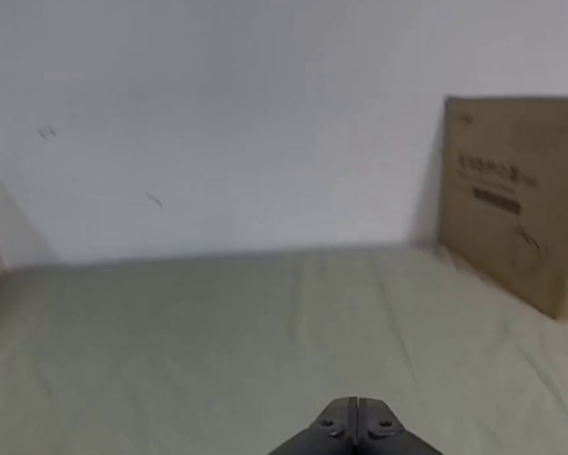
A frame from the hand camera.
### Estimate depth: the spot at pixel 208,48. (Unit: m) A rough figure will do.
about 0.97 m

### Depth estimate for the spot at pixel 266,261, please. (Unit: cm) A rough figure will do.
about 106 cm

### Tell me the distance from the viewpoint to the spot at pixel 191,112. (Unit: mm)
about 1021 mm

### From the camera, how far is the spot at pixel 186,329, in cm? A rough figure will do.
about 71 cm

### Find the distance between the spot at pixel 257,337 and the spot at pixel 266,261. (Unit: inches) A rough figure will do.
about 16 in

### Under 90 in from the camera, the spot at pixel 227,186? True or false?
true

